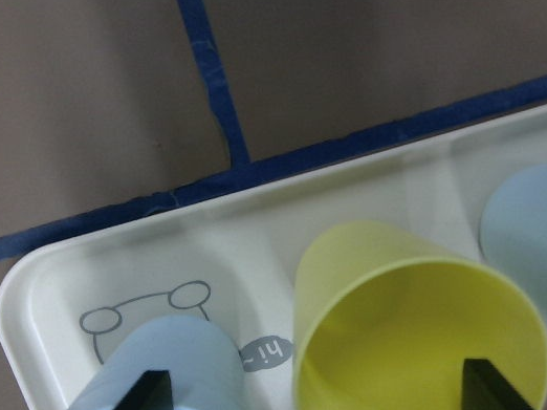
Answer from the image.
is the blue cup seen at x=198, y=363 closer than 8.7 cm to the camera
No.
